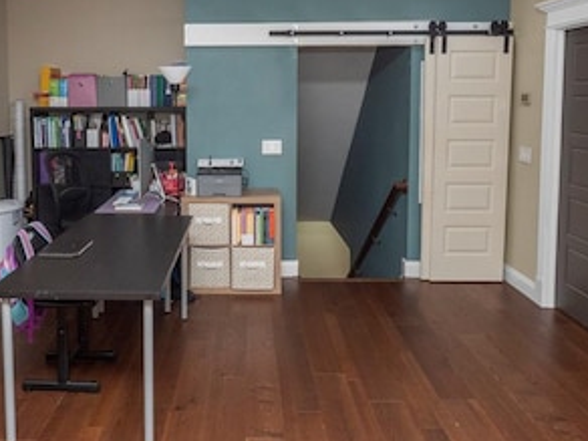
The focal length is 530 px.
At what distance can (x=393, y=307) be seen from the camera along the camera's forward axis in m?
4.30

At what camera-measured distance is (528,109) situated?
4343 millimetres

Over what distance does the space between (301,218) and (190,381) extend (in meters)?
5.80

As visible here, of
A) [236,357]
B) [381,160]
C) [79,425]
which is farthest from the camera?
[381,160]

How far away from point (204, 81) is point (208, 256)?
1.48 meters

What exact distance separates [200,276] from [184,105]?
153 cm

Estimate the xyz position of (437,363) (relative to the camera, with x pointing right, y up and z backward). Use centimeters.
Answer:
(84, -82, -345)

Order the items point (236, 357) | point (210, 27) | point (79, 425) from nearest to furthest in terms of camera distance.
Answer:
point (79, 425)
point (236, 357)
point (210, 27)

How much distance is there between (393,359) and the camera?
3.47m

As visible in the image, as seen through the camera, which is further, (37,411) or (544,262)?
(544,262)

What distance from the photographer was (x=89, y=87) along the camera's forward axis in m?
4.54

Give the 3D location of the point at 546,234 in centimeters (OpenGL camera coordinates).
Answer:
(188, -6, -427)

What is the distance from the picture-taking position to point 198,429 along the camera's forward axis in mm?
2672

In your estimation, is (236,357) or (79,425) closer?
(79,425)

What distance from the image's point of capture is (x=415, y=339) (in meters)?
3.77

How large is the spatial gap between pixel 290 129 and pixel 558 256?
2264 mm

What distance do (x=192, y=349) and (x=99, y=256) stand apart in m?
0.97

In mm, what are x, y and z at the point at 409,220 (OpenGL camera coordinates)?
(986, 44, -4828)

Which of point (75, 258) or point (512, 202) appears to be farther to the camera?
point (512, 202)

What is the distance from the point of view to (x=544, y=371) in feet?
11.2

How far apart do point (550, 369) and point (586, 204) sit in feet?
3.88

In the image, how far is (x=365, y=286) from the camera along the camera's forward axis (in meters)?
4.73

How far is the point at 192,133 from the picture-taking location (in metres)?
4.44
